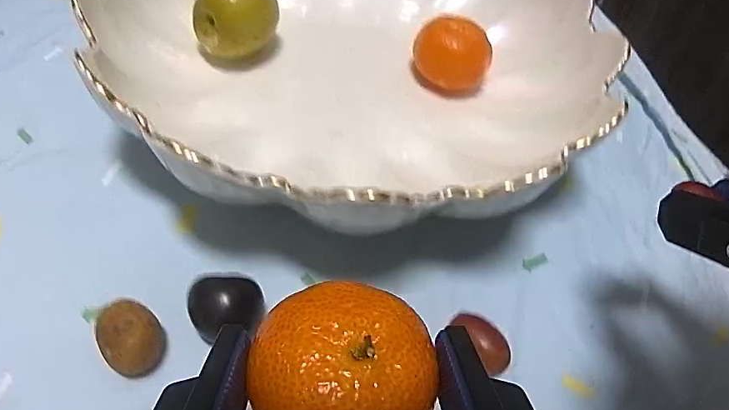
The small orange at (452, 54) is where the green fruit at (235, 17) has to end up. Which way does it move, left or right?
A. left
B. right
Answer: B
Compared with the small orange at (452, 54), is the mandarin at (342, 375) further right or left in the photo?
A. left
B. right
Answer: A
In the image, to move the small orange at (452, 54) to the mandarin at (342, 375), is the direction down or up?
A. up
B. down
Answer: B
